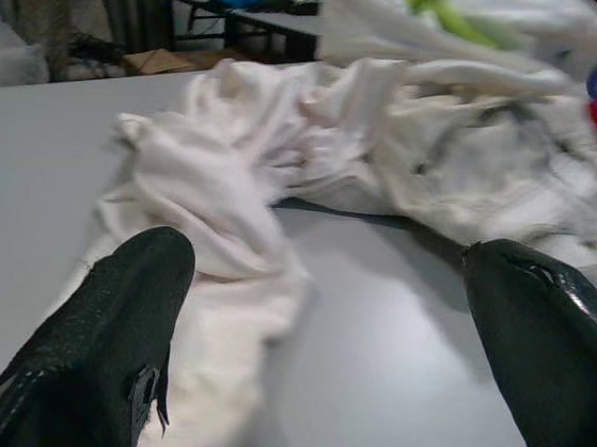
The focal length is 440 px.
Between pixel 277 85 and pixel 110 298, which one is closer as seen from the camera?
pixel 110 298

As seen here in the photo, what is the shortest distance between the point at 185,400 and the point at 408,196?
222 mm

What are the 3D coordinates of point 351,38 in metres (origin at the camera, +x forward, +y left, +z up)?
(0.410, -0.051, 0.175)

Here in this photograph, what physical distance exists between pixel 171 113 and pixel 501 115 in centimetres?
25.6

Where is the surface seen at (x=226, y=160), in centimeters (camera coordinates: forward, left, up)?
(28.6, 4.7, 4.1)

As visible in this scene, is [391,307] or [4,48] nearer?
[391,307]

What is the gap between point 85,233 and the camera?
1.027ft

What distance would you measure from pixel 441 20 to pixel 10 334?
1.421ft

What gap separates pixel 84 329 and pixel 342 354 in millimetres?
193

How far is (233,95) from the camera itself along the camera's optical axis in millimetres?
356

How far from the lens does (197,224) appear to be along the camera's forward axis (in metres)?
0.263

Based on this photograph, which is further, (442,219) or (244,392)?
(442,219)

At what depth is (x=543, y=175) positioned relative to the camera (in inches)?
12.60

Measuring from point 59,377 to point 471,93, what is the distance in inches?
14.12

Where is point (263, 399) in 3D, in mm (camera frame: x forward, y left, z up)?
(205, 17, -83)

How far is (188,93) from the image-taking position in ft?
1.233

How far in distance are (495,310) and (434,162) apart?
25.0 centimetres

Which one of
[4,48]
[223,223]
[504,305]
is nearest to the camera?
[504,305]

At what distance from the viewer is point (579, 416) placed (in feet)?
0.217

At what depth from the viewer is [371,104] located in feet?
1.177

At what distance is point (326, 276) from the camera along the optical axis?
0.292 metres

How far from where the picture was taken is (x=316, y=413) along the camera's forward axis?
206mm

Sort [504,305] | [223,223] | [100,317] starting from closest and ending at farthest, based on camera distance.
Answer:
1. [100,317]
2. [504,305]
3. [223,223]
